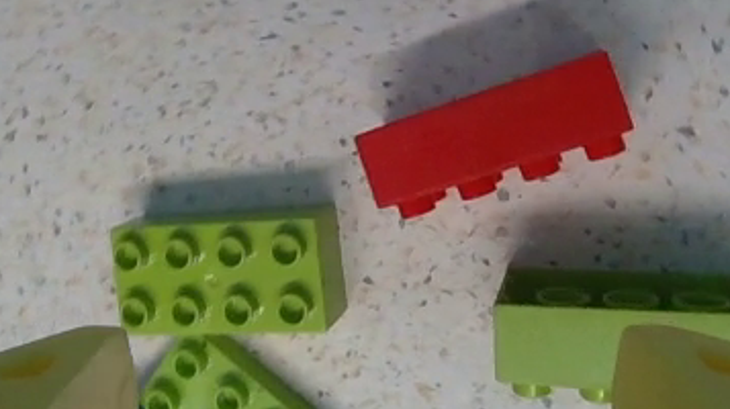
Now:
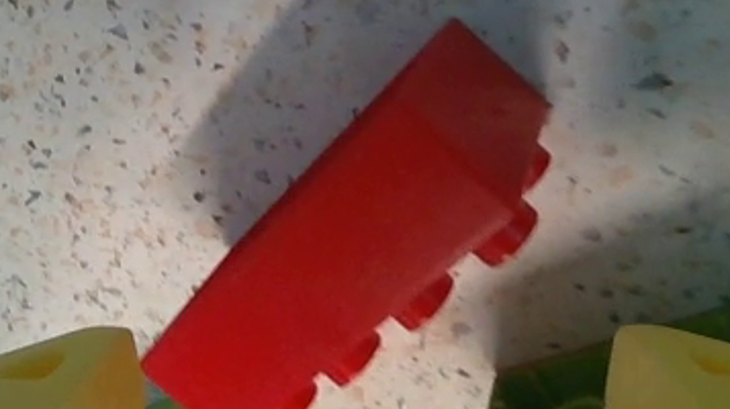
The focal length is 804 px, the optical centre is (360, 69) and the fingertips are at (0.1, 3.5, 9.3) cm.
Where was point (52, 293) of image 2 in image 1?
[232, 103]
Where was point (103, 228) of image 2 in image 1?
[305, 76]
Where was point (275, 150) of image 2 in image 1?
[456, 77]
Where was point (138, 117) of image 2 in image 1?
[380, 21]
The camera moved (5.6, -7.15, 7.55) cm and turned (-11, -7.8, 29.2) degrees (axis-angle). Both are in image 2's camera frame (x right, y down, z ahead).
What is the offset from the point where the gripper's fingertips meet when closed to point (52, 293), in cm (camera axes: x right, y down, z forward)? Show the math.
Match in image 1: (232, 103)
Lens distortion: small
Without the rotation = (232, 103) rotated by (11, 7.8, -29.2) degrees = (332, -15)
Shift in y = -15 − 293 = -308 px
Pixels from centre = -15 − 69 = -84 px
Depth = (focal length × move down − pixels from centre × move ahead) / shift = (804 × (-7.15) − (-84) × 7.55) / (-308) = (-5748.6 − (-634.2)) / (-308) = -5114.4 / (-308) = 16.6 cm
Right of the camera = (x − centre x) × depth / focal length = (52 − 360) × 16.6 / 804 = -6.4 cm
Down from the camera = (y − centre y) × depth / focal length = (293 − 69) × 16.6 / 804 = 4.6 cm
From the fingertips = (right, down, depth) − fingertips = (-6.4, 4.6, 16.6) − (0.1, 3.5, 9.3) = (-6.5, 1.1, 7.3) cm
Between the fingers? no
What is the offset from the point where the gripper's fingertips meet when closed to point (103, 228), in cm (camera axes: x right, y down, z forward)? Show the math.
Match in image 1: (305, 76)
Lens distortion: small
Without the rotation = (305, 76) rotated by (11, 7.8, -29.2) degrees = (382, -75)
Shift in y = -75 − 228 = -303 px
Pixels from centre = -75 − 69 = -144 px
Depth = (focal length × move down − pixels from centre × move ahead) / shift = (804 × (-7.15) − (-144) × 7.55) / (-303) = (-5748.6 − (-1087.2)) / (-303) = -4661.4 / (-303) = 15.4 cm
Right of the camera = (x − centre x) × depth / focal length = (103 − 360) × 15.4 / 804 = -4.9 cm
Down from the camera = (y − centre y) × depth / focal length = (228 − 69) × 15.4 / 804 = 3.0 cm
From the fingertips = (right, down, depth) − fingertips = (-4.9, 3.0, 15.4) − (0.1, 3.5, 9.3) = (-5.0, -0.5, 6.1) cm
Between the fingers? no
